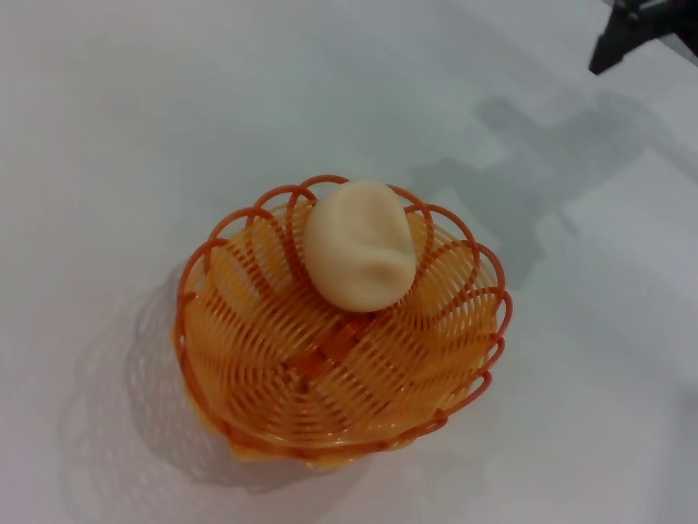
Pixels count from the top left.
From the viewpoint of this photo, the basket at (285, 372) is 28.5 centimetres away.
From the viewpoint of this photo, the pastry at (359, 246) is 30.0 centimetres away.
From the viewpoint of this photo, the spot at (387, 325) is 32.2 centimetres away.
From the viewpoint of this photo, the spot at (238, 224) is 34.0 centimetres away.
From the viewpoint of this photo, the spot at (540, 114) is 53.8 centimetres away.
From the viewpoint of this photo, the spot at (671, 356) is 40.9 centimetres away.
